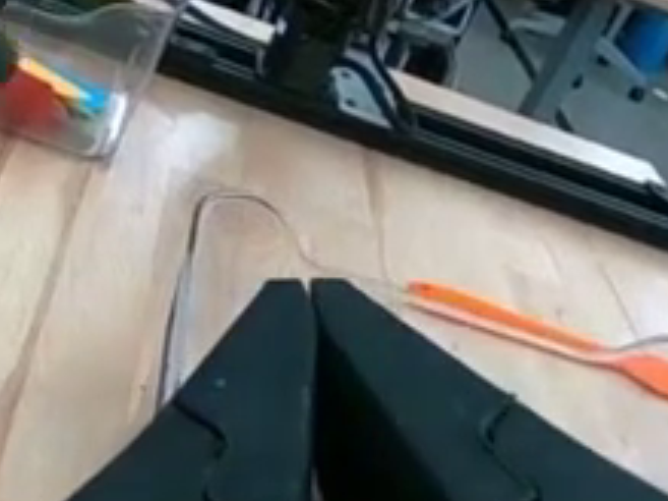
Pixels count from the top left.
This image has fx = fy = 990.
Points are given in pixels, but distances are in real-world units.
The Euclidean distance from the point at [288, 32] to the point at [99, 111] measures 20 cm.
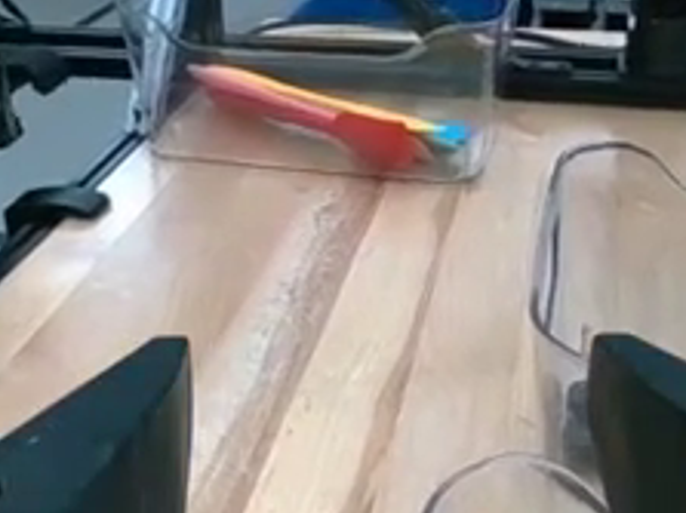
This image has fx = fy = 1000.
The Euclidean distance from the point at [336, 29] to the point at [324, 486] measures 43 cm.
